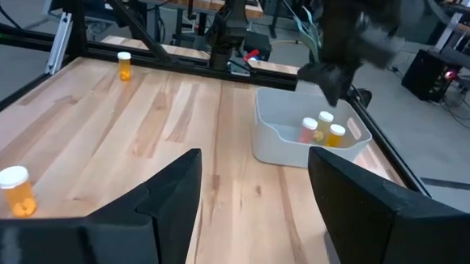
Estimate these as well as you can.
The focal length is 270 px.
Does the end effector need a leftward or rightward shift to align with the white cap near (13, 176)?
left
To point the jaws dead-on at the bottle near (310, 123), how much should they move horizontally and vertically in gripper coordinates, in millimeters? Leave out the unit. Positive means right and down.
122, 121
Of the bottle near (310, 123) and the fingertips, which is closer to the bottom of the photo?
the fingertips
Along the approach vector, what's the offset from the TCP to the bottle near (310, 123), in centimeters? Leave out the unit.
34.0
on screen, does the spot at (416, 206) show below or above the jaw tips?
below
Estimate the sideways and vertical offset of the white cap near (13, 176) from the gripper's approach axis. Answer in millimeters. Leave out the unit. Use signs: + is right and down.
-246, 100
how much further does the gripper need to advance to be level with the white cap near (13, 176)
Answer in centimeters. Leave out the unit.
14.0
